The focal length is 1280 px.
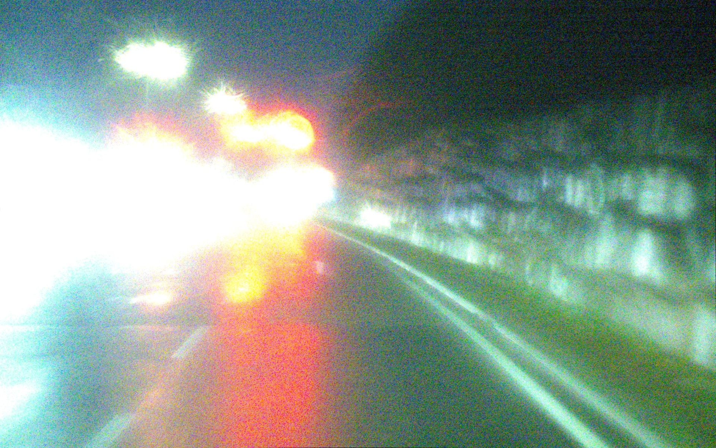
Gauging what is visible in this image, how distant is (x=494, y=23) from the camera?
3708 centimetres

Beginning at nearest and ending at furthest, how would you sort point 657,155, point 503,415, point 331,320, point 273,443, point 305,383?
point 273,443 < point 503,415 < point 305,383 < point 657,155 < point 331,320

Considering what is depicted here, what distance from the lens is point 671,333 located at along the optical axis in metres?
11.2

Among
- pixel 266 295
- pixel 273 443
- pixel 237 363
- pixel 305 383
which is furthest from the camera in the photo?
pixel 266 295

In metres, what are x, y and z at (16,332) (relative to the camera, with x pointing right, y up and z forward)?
(-3.69, -1.22, 13.90)

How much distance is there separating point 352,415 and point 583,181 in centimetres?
841

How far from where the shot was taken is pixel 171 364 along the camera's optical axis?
37.0 ft

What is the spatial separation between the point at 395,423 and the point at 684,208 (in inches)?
166

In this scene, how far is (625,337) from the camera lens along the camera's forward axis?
480 inches

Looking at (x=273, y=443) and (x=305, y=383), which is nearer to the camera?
(x=273, y=443)

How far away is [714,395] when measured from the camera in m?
8.84

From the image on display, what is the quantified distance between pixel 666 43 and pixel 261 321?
12.1m

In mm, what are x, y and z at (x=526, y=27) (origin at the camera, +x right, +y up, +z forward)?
(4934, 5508, 36869)

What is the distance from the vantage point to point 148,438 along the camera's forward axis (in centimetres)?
797

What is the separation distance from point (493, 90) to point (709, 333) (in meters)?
31.3

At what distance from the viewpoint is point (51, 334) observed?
1368cm

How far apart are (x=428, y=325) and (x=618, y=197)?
261 cm

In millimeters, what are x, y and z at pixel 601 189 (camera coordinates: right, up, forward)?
(2902, 354, 15086)

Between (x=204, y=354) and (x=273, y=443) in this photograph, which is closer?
(x=273, y=443)

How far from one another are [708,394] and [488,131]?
17561 millimetres

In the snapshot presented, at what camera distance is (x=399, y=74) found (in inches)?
2356

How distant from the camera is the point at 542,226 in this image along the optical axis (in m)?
19.3

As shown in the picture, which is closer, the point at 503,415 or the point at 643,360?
the point at 503,415
